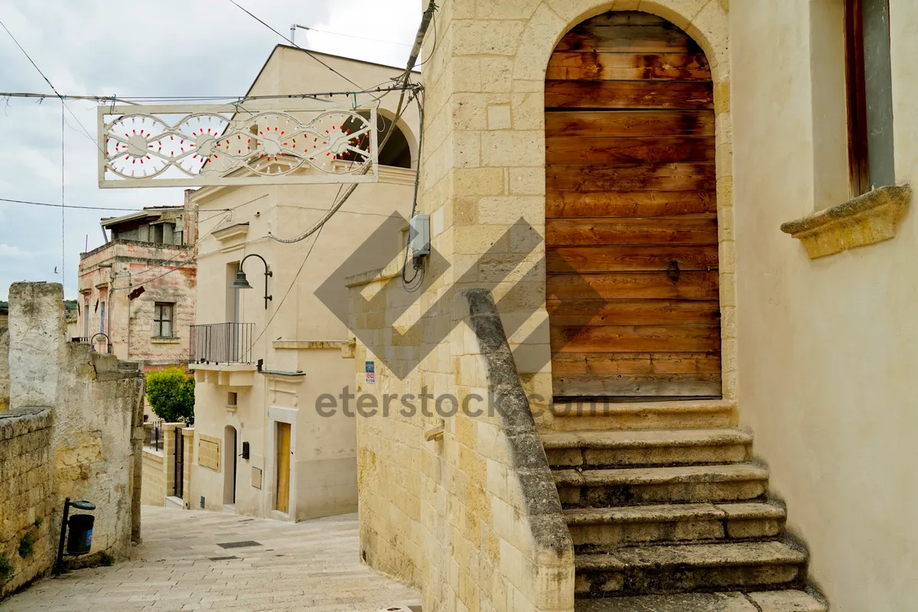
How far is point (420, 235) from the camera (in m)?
5.527
